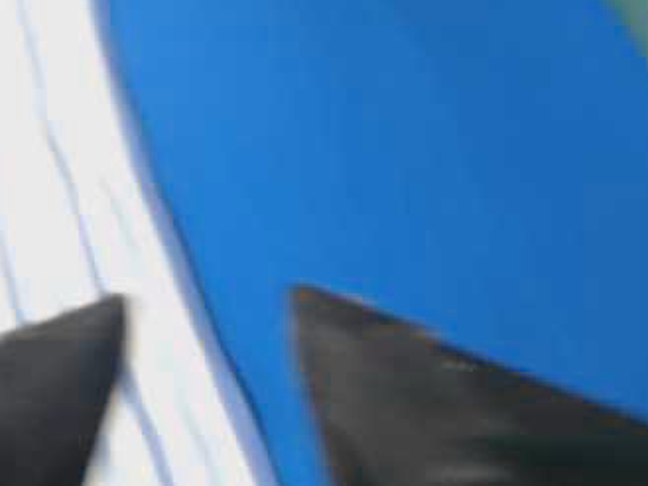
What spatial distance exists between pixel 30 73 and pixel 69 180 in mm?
55

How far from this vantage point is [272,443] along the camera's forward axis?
372 millimetres

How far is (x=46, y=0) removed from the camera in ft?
1.602

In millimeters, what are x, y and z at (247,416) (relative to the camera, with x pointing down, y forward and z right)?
(51, 379, -23)

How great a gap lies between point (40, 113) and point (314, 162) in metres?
0.099

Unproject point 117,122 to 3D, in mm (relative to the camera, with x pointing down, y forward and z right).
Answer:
(-42, 449, -73)

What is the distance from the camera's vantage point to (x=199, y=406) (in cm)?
37.8

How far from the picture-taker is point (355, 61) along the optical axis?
0.479 meters

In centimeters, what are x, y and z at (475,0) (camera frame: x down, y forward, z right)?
(-9.5, 51.0, 5.9)

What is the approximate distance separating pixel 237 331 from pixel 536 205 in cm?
11.4

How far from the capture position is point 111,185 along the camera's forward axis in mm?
428

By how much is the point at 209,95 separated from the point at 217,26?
0.039m

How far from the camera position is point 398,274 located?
41.3 centimetres

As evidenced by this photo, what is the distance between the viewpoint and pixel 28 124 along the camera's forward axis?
0.444 m

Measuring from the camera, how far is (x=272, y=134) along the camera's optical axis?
450 mm

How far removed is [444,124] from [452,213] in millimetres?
43

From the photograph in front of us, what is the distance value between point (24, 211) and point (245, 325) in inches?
3.36

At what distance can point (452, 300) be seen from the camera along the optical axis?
16.05 inches

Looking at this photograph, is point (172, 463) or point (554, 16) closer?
point (172, 463)
